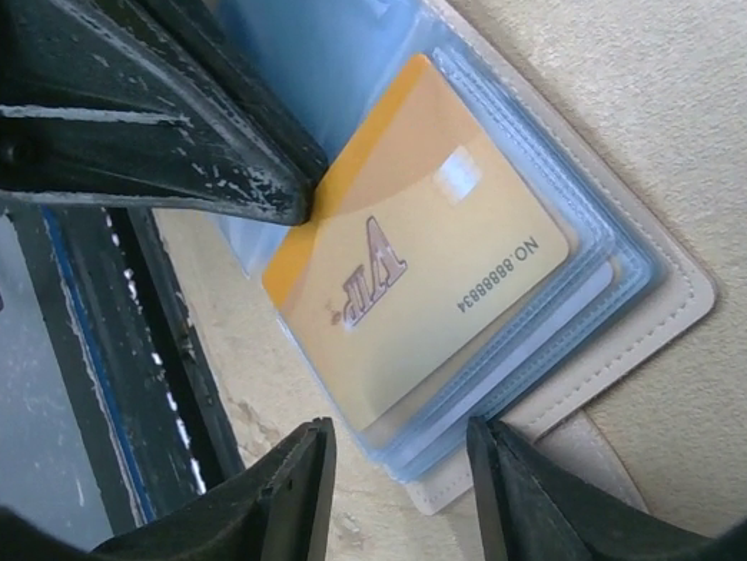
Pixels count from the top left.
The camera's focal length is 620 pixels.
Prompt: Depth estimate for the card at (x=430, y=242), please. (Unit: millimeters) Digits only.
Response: 140

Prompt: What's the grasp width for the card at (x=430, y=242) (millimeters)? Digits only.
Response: 55

